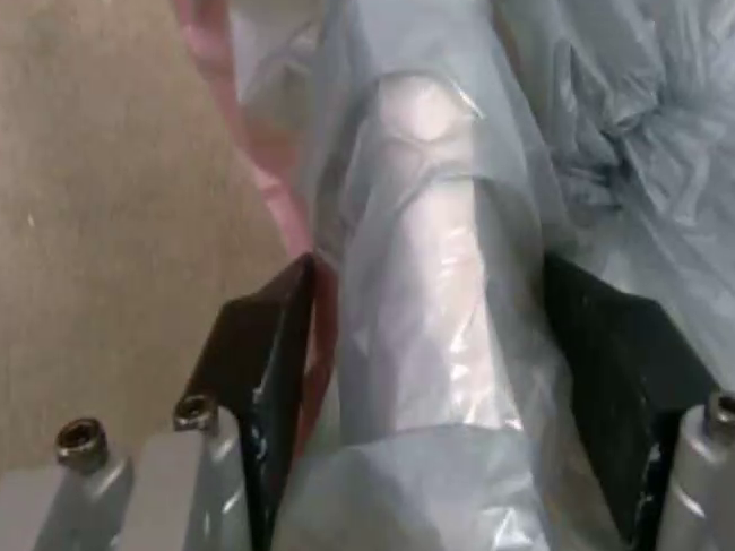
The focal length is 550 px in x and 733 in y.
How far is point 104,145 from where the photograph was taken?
0.34m

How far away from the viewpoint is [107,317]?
1.023 feet

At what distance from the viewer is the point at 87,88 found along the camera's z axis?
340 mm

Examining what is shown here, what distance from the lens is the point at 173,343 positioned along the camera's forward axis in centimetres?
31.5

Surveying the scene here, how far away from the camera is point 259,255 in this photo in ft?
1.12

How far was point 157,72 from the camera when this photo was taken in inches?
13.92

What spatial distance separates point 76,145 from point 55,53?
0.05 m

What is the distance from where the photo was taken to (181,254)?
33.1 cm

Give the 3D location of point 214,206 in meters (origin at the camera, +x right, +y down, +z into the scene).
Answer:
(-0.094, -0.032, 0.343)

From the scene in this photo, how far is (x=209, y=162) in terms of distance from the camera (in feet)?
1.14

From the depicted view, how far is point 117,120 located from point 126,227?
0.05 meters

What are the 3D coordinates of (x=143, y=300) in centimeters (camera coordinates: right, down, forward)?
(-12.8, 1.1, 31.8)

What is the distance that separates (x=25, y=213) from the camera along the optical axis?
0.32 meters

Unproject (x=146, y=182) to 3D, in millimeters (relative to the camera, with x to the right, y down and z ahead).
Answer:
(-133, -42, 336)

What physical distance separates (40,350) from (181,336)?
0.07 metres

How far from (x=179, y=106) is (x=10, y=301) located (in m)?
0.13
